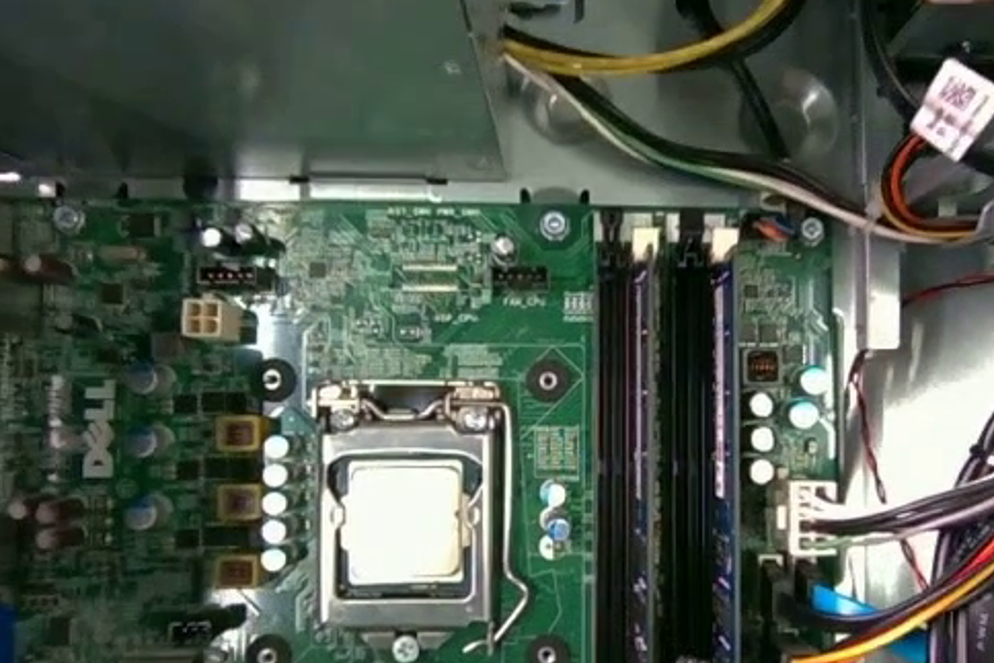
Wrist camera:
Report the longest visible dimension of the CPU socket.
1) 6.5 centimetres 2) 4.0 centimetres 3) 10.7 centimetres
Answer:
1)
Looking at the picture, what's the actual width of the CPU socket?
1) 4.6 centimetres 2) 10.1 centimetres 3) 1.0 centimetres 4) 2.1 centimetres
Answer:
1)
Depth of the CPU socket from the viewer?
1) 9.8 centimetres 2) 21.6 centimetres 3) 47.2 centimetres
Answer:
2)
